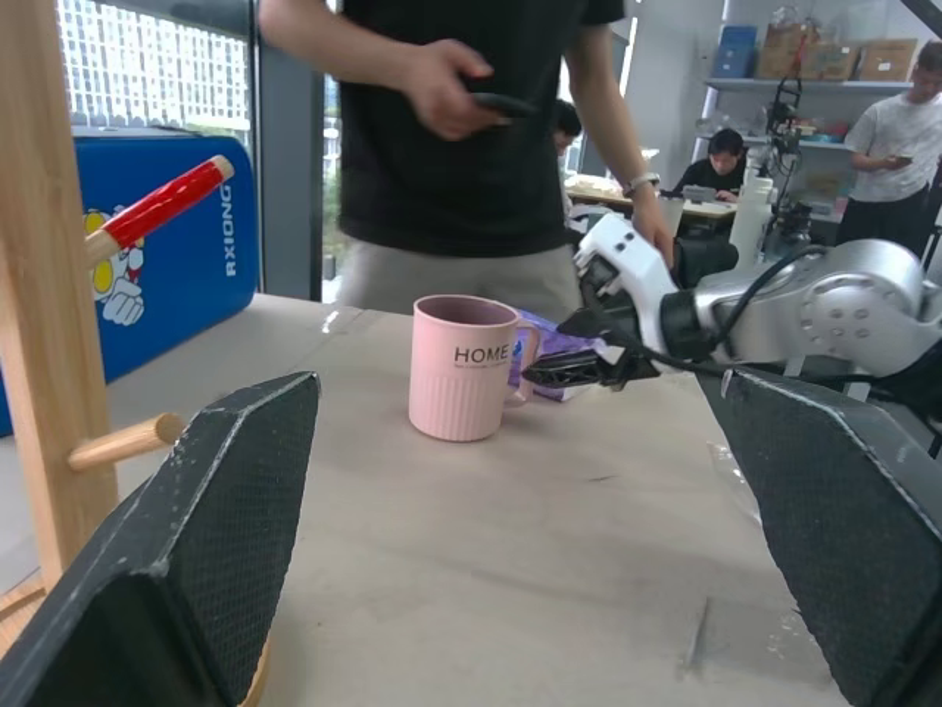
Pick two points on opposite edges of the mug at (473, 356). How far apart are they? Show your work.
Actual size ≈ 11.5 cm
Edges: (469, 443), (476, 297)
Size in pixels = sqrt((476 - 469)^2 + (443 - 297)^2) = 146 px
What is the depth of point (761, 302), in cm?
34.4
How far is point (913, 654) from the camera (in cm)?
6.2
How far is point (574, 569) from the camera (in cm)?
31.5
